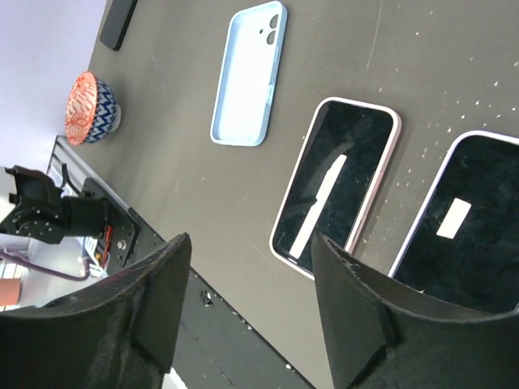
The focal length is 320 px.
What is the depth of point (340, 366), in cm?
9.6
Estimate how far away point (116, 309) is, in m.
0.068
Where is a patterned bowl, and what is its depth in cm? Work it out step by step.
Location: (92, 117)
Edge pixels: (93, 74), (93, 143)
Size in the image = 143 - 74 = 69 px
Physical size ≈ 10.5 cm
Depth = focal length * physical size / size in the image = 320 * 10.5 / 69 = 48.7 cm
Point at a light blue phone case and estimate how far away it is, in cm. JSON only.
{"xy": [256, 28], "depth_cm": 34.8}
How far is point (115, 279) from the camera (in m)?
0.091
